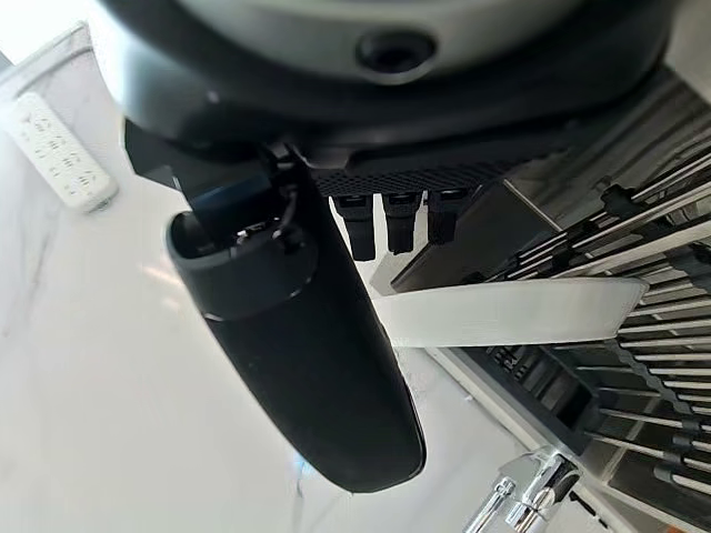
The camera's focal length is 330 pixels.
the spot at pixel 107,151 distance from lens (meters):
0.543
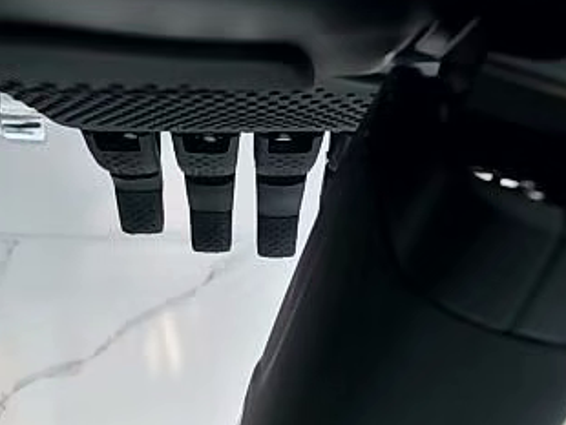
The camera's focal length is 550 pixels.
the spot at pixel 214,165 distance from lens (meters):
0.170
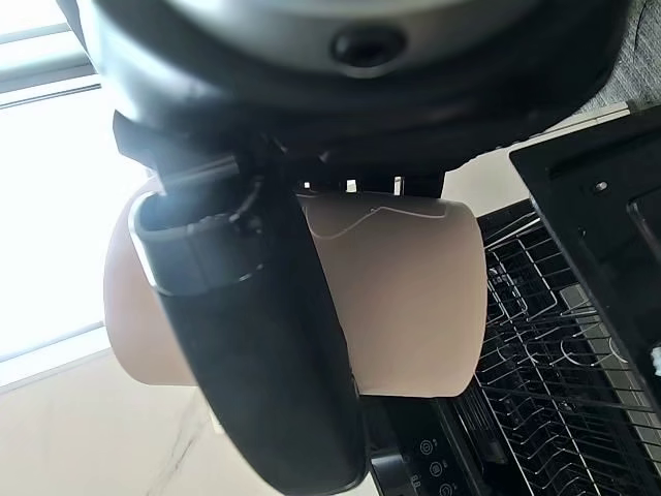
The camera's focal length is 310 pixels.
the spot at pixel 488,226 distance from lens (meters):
0.475
